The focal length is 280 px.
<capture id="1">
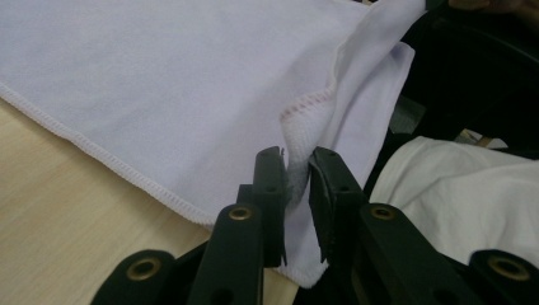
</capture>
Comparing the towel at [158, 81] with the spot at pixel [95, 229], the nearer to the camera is the spot at pixel [95, 229].
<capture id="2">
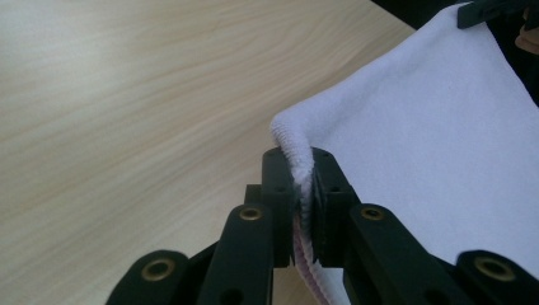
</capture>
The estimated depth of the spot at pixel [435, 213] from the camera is 198 mm.
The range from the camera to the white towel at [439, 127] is 241 mm.
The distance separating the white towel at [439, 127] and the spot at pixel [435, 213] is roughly 84 mm.
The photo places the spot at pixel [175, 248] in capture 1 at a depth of 142 mm.
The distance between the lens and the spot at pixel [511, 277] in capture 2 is 52 mm.
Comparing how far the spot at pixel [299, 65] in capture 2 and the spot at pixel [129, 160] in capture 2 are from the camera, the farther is the spot at pixel [299, 65] in capture 2.
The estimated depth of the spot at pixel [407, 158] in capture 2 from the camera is 212 mm.
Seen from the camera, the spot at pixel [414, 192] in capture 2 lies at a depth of 199 mm.
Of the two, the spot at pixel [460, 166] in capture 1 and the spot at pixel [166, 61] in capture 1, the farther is the spot at pixel [460, 166] in capture 1.
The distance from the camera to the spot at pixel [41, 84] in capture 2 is 179 mm.
